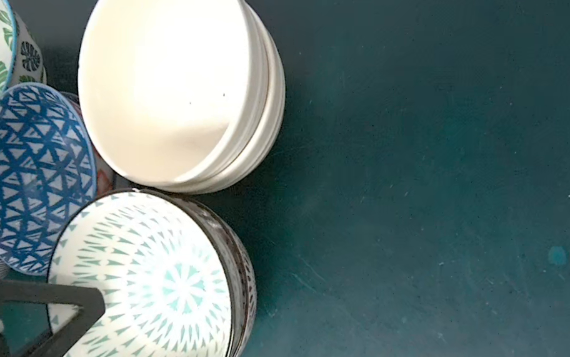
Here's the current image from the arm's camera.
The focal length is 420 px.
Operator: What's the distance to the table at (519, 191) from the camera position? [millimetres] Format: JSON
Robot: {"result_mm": 249}
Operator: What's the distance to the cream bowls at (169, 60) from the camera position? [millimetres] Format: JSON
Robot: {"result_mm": 290}
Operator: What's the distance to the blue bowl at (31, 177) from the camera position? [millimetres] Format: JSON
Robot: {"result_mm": 328}
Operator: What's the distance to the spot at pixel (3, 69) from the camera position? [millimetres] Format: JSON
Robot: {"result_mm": 399}
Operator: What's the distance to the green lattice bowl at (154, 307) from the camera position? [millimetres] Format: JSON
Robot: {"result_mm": 277}
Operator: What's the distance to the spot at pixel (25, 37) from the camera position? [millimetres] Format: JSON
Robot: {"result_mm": 344}
